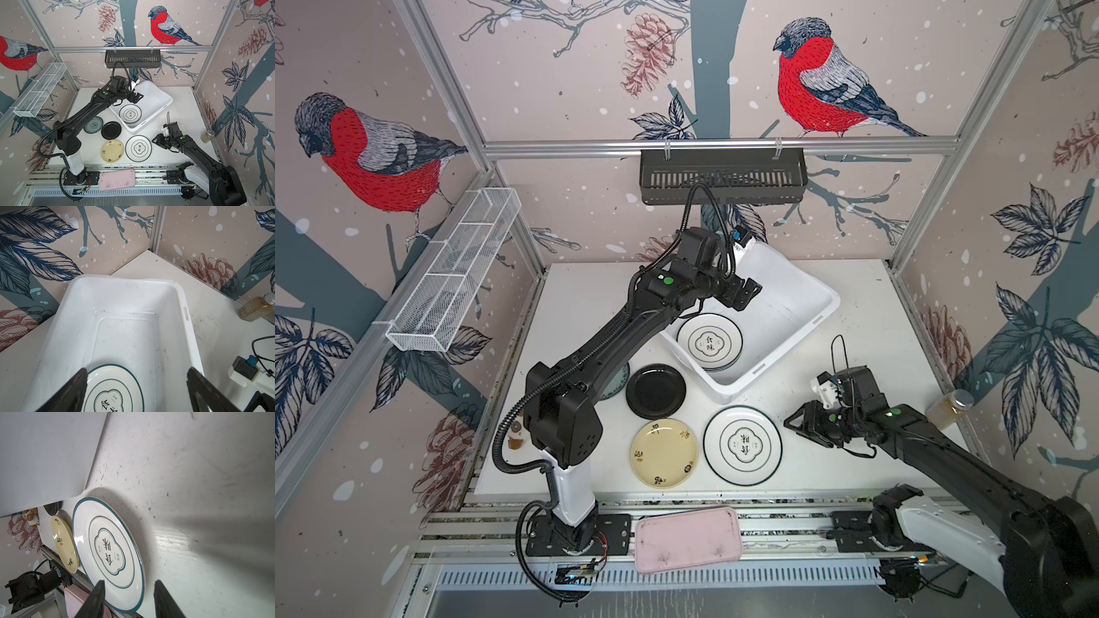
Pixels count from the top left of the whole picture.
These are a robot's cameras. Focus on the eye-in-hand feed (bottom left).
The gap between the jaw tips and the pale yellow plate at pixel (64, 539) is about 312 mm.
